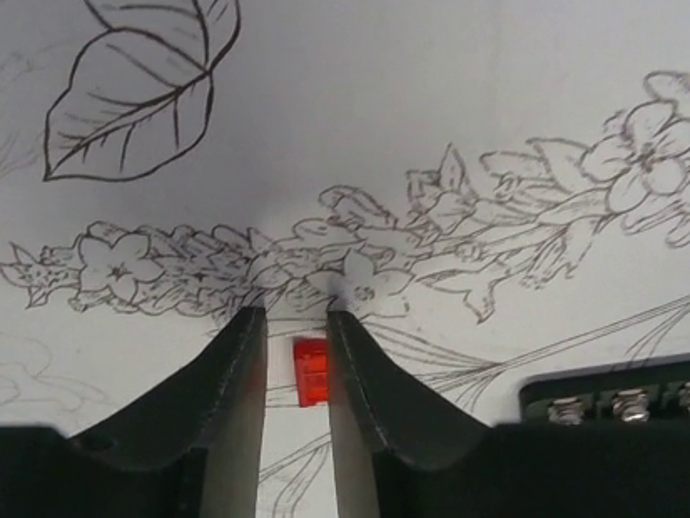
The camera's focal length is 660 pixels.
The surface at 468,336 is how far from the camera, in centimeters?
15.6 cm.
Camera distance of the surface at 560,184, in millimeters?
129 mm.
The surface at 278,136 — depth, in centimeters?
12.1 cm.
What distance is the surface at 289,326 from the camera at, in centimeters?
15.3 cm.
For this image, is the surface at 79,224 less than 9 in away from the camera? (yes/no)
Yes.
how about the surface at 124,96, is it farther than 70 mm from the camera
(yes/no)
Yes.
